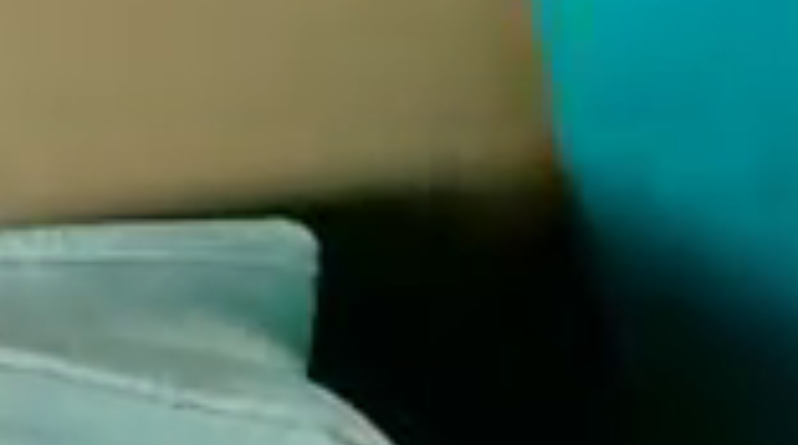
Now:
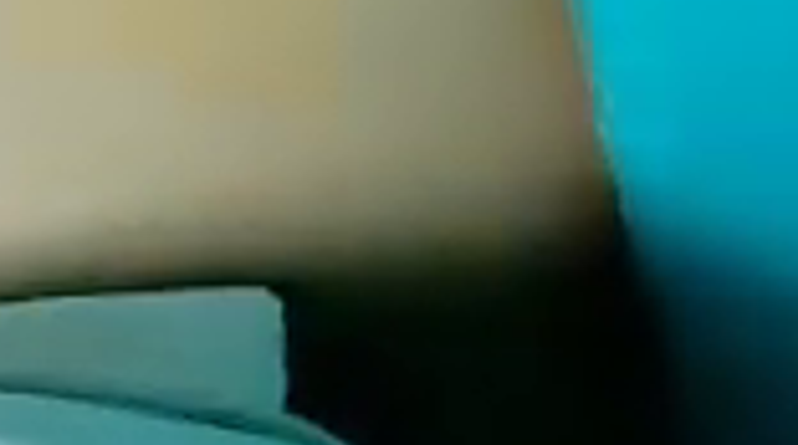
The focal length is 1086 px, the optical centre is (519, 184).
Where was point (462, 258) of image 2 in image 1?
[447, 228]
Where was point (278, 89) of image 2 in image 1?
[315, 90]
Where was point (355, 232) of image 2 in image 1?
[366, 202]
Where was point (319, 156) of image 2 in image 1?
[343, 142]
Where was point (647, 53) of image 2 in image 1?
[593, 76]
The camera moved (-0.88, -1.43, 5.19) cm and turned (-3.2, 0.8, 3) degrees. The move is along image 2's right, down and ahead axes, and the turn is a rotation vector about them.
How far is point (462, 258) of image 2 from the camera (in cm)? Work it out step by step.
Match in image 1: (447, 228)
Lens distortion: small
With the camera's turn undone = (447, 228) rotated by (3.2, -0.8, -3) degrees = (433, 171)
Disparity in y = 171 - 258 = -87 px
Pixels from centre = 171 - 184 = -13 px
Depth = (focal length × move down - pixels from centre × move ahead) / disparity = (1086 × (-1.43) - (-13) × 5.19) / (-87) = (-1552.98 - (-67.47)) / (-87) = -1485.51 / (-87) = 17.1 cm
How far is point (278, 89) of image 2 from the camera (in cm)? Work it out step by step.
Match in image 1: (315, 90)
Lens distortion: small
With the camera's turn undone = (315, 90) rotated by (3.2, -0.8, -3) degrees = (292, 40)
Disparity in y = 40 - 89 = -49 px
Pixels from centre = 40 - 184 = -144 px
Depth = (focal length × move down - pixels from centre × move ahead) / disparity = (1086 × (-1.43) - (-144) × 5.19) / (-49) = (-1552.98 - (-747.36)) / (-49) = -805.62 / (-49) = 16.4 cm
